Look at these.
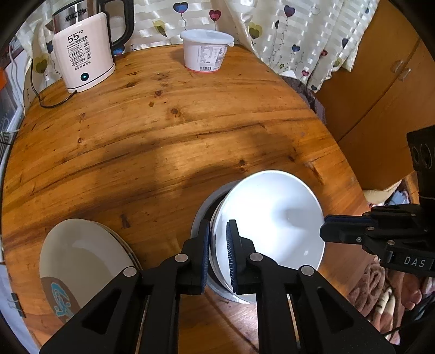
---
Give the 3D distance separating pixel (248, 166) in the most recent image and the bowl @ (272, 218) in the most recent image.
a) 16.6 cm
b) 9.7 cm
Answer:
b)
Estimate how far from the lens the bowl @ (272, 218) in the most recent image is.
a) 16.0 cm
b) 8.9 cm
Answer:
a)
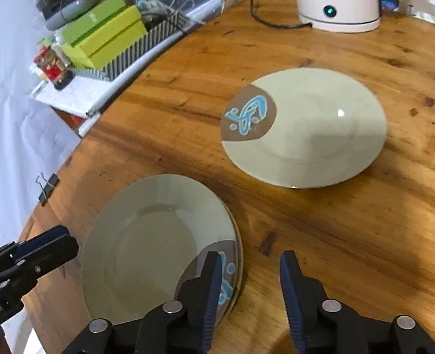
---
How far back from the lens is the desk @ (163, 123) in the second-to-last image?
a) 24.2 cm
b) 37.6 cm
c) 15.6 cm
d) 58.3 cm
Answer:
a)
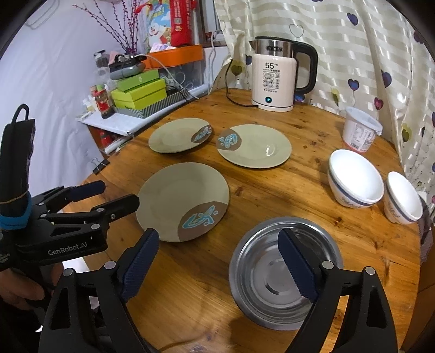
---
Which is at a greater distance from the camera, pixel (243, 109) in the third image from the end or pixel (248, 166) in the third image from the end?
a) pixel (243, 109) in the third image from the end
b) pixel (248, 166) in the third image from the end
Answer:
a)
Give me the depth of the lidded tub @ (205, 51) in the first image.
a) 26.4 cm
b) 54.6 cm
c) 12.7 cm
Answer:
a)
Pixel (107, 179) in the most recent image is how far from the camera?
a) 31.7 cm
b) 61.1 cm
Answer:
a)
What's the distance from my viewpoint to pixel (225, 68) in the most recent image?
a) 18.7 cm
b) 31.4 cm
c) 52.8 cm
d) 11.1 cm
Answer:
c)
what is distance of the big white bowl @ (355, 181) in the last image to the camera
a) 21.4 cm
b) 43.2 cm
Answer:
a)
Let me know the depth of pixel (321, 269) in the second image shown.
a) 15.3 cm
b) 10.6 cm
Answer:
a)
